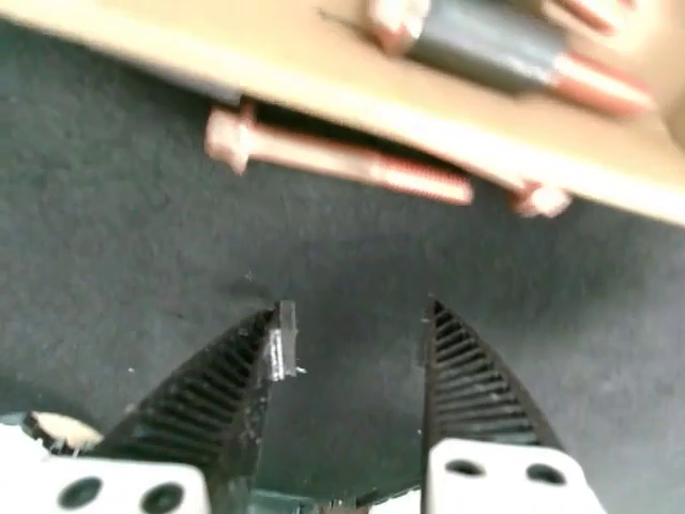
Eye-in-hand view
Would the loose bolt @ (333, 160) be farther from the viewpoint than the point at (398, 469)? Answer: no
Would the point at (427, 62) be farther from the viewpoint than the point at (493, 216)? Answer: no
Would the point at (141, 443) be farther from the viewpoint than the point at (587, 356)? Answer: no
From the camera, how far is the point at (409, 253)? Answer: 6.3 in
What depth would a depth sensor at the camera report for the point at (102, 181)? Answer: 6.2 in
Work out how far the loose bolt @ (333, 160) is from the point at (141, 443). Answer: 3.5 in
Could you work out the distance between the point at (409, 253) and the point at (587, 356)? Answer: 3.1 in
